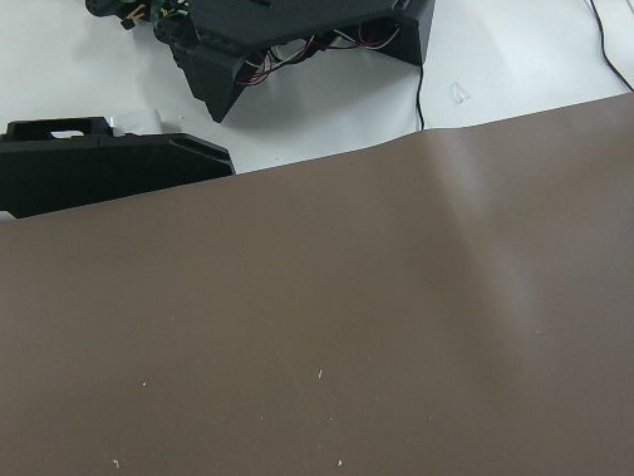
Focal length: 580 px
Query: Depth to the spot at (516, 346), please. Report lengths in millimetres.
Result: Its depth is about 496 mm.
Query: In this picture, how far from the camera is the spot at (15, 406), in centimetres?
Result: Around 49.2 cm.
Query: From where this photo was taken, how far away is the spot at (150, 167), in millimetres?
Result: I'd say 561 mm.
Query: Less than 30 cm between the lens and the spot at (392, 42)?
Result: Nope.
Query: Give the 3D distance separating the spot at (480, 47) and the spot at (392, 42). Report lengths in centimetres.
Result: 12.6 cm or so.
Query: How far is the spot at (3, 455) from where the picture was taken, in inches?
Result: I'd estimate 18.8 in.
